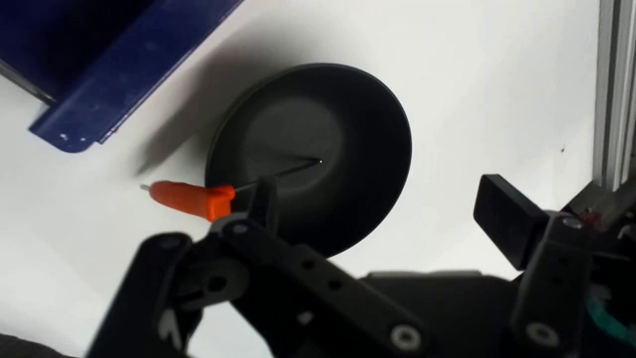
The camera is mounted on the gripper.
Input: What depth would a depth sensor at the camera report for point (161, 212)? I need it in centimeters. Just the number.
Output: 31.4
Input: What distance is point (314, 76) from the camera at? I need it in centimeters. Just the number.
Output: 28.2
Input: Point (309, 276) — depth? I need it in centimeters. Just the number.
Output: 8.3
